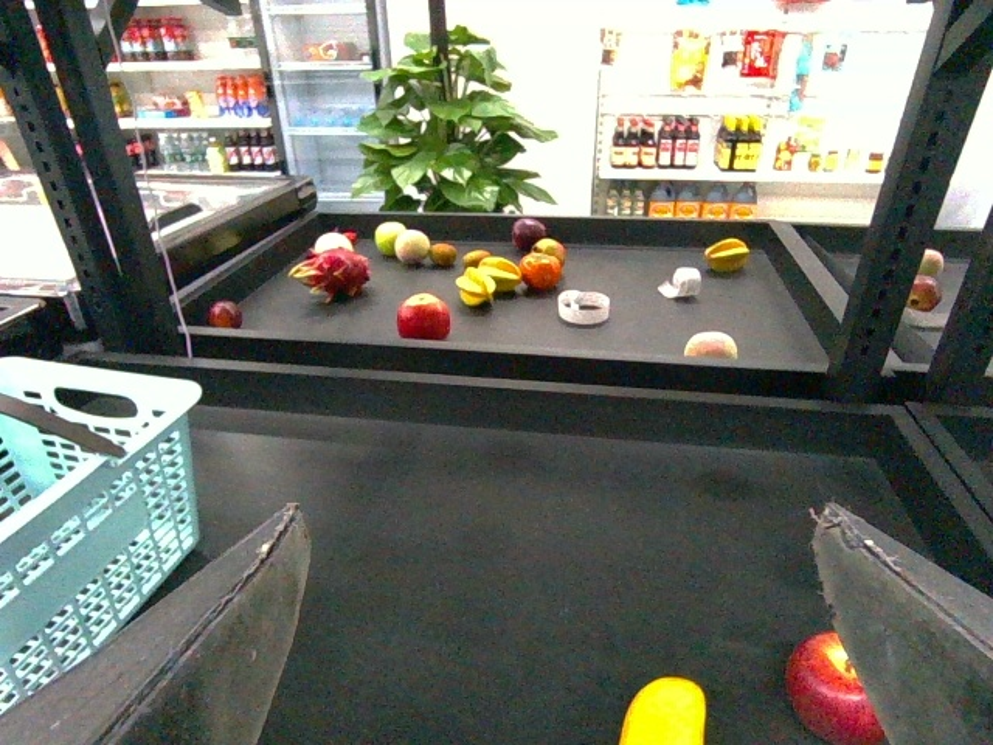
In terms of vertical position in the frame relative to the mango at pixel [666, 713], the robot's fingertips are further up.
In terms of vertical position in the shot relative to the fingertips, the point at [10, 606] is further down.
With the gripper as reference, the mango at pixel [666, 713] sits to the right.
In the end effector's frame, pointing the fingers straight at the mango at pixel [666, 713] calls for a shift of 5 in right and 15 in down.
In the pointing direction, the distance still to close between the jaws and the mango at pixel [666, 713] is 8 in.
